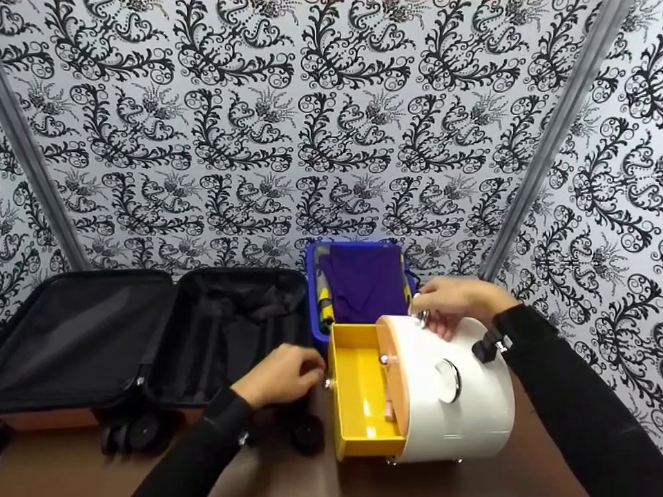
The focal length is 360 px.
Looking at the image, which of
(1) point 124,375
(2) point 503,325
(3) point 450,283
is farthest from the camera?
(1) point 124,375

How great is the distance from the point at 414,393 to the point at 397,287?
422 millimetres

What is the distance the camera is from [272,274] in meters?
0.936

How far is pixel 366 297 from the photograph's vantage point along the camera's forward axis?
89.9 cm

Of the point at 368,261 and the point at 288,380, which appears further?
the point at 368,261

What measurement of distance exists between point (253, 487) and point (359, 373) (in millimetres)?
272

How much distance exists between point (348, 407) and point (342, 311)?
0.679ft

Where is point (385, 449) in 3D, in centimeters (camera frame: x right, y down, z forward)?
(8.2, 30.9, 56.6)

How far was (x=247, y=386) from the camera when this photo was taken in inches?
21.43

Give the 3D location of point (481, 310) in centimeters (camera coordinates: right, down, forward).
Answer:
(23.0, 9.6, 57.5)

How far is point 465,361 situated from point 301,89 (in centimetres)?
59.5

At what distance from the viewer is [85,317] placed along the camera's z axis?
0.773m

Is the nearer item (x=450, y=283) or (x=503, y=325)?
(x=503, y=325)

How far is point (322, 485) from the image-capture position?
2.105 ft

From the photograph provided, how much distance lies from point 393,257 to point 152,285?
0.631 m

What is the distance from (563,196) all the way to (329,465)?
77.9 centimetres

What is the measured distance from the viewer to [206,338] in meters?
0.823

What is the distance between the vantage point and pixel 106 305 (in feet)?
2.622

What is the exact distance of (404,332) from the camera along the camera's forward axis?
0.613 metres

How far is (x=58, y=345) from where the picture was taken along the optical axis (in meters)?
0.716

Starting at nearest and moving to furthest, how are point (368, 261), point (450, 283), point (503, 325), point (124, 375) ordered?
point (503, 325) → point (450, 283) → point (124, 375) → point (368, 261)

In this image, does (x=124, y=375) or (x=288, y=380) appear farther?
(x=124, y=375)

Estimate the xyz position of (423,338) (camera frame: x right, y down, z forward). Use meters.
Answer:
(0.150, 0.147, 0.606)
